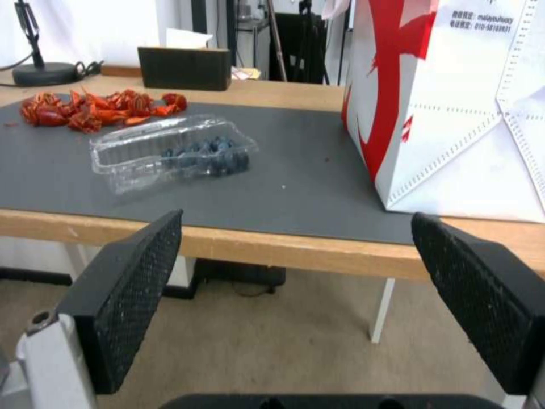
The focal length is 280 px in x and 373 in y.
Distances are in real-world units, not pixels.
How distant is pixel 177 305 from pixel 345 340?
763mm

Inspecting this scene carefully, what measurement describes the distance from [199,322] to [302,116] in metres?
0.903

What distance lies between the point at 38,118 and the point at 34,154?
12.1 centimetres

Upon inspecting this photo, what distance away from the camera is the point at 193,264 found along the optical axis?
4.306 ft

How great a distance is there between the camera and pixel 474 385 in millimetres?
1110

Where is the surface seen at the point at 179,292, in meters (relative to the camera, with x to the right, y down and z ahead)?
(-0.446, 0.300, 1.294)

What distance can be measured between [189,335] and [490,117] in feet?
3.834

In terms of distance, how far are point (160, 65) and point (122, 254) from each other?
752mm

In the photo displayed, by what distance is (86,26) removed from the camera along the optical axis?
865mm

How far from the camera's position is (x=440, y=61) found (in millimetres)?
271

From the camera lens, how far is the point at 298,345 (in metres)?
1.174

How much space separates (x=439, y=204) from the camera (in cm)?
33.0

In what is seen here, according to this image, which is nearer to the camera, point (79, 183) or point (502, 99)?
point (502, 99)

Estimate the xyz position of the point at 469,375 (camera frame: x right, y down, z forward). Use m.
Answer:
(0.798, 0.514, 1.132)

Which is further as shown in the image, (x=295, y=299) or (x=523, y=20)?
(x=295, y=299)

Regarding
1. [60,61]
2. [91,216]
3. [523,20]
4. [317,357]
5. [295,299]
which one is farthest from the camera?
[295,299]

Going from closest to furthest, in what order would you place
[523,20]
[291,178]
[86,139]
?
[523,20] < [291,178] < [86,139]

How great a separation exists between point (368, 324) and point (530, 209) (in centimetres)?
103.0

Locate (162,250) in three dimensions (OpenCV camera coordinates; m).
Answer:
(-0.041, 0.012, 0.102)

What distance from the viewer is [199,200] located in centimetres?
34.1

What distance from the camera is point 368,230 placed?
309 millimetres

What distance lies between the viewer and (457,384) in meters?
1.094

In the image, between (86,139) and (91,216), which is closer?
(91,216)
